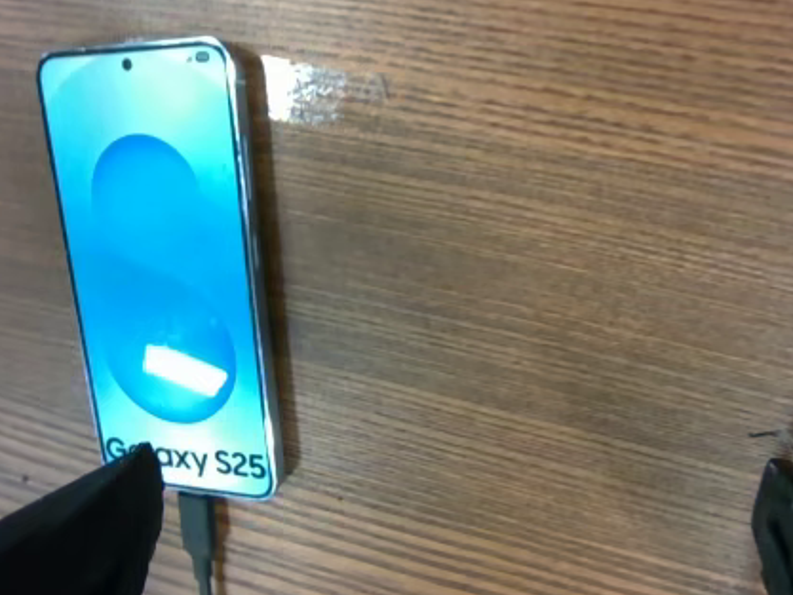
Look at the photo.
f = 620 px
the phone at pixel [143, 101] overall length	14 centimetres.
